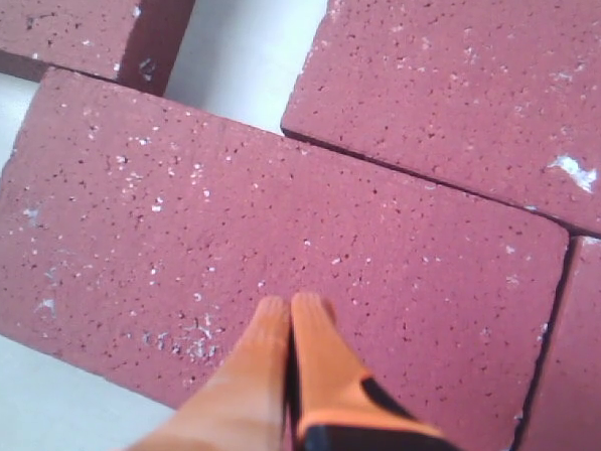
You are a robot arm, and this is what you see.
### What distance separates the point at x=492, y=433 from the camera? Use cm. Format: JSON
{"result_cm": 18.7}

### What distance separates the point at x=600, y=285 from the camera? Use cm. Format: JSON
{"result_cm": 18.6}

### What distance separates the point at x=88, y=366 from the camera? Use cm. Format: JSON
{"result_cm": 20.6}

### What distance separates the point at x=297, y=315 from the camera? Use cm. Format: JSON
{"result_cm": 10.3}

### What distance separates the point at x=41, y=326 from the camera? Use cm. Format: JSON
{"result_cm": 21.0}

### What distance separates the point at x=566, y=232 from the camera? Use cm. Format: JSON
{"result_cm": 19.1}

